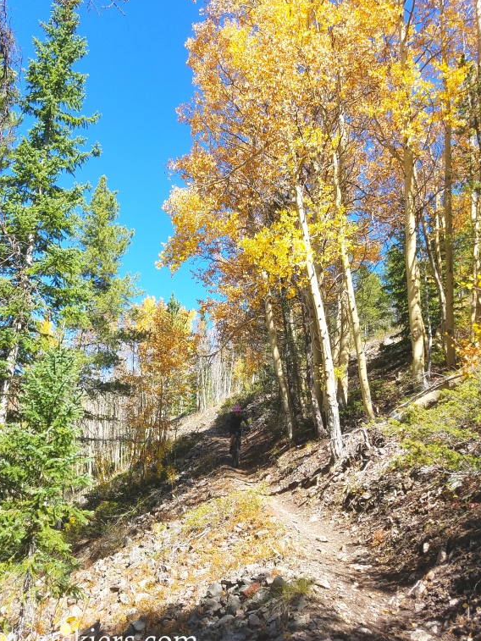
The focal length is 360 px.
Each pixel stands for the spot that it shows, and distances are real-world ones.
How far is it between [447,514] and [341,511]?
2.44 m

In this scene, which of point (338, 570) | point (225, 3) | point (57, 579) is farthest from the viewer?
point (225, 3)

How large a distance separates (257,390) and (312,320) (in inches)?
590

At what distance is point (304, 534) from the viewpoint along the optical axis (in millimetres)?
5545

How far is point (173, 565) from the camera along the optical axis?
5910mm

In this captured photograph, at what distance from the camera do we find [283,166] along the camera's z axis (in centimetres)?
767

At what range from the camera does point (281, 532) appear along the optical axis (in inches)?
219

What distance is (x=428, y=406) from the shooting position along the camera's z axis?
7.16m

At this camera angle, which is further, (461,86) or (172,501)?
(172,501)

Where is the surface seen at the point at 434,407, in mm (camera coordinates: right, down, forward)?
(3451, 1551, 6459)

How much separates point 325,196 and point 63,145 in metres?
7.31

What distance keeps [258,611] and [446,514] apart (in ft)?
7.53

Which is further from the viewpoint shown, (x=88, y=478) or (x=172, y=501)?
(x=172, y=501)

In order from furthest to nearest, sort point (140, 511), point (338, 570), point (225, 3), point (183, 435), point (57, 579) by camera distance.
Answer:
point (183, 435), point (140, 511), point (225, 3), point (57, 579), point (338, 570)

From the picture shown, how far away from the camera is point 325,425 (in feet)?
39.2

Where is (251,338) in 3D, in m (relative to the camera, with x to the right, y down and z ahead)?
(0.42, 0.72, 14.57)

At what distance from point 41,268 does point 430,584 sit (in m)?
9.67

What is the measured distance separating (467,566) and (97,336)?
1650 centimetres

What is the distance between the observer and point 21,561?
5.83m

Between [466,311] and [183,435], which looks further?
[183,435]

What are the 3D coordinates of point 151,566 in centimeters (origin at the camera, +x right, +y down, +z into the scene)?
(-158, 435, 633)

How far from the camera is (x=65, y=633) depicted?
2.14 meters

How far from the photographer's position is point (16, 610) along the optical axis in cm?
688
